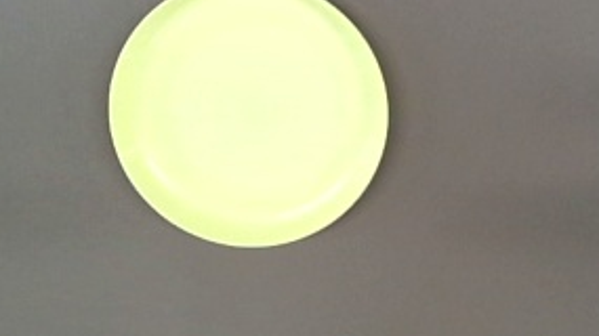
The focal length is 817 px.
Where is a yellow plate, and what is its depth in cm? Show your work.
Position in the image: (248, 112)
Edge pixels: (108, 111), (389, 111)
Size in pixels = 389 − 108 = 281 px
Real size ≈ 18.9 cm
Depth = focal length × real size / size in pixels = 817 × 18.9 / 281 = 55.0 cm
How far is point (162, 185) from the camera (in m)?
0.562
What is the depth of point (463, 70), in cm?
55.4
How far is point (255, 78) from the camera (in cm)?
54.9
